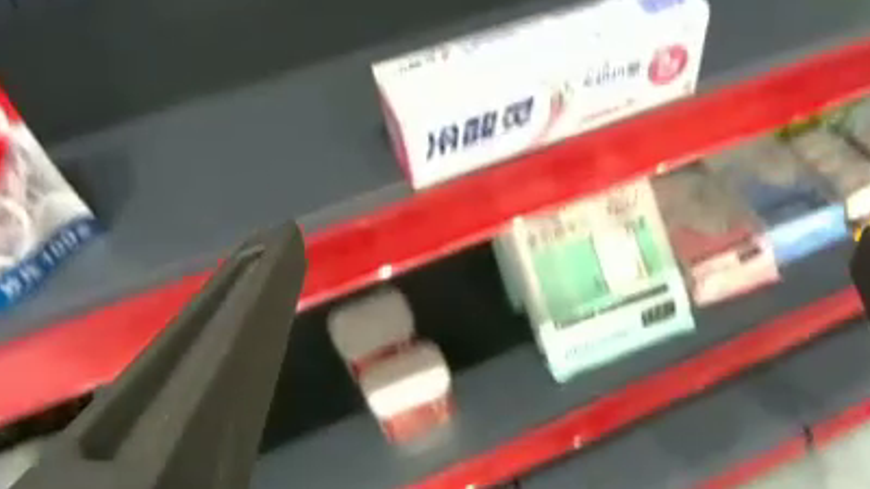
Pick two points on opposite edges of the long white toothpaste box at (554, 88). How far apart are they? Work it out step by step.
Real size: about 6.9 cm
Edge pixels: (532, 18), (569, 136)
Size in the image = sqrt((569 - 532)^2 + (136 - 18)^2) = 124 px
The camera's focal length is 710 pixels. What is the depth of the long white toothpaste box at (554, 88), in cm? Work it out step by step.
Depth = focal length * real size / size in the image = 710 * 6.9 / 124 = 39.5 cm
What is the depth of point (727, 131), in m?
0.463
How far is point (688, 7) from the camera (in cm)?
39.7
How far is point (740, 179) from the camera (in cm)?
90.6
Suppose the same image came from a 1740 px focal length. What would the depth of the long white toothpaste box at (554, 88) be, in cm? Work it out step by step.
Depth = focal length * real size / size in the image = 1740 * 6.9 / 124 = 96.8 cm
